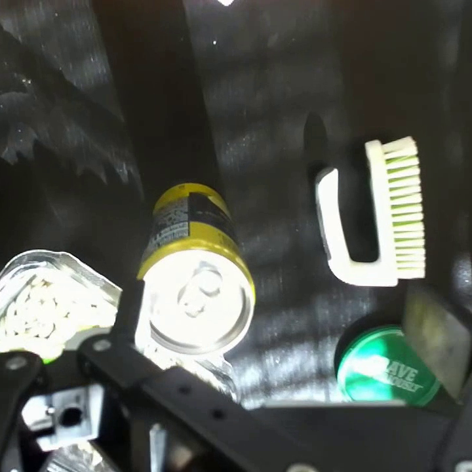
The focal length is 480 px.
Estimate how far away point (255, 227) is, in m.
0.359
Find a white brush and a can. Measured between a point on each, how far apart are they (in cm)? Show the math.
White brush: pixel (394, 161), depth ≈ 30.4 cm
Can: pixel (199, 297), depth ≈ 21.9 cm
Difference in the image plane ≈ 14.6 cm
Depth difference = 30.4 - 21.9 = 8.5 cm
Straight-line distance = sqrt(difference in the image plane^2 + depth difference^2) = sqrt(14.6^2 + 8.5^2) = 16.9 cm
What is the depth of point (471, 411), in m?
0.083
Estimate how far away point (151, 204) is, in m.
0.354
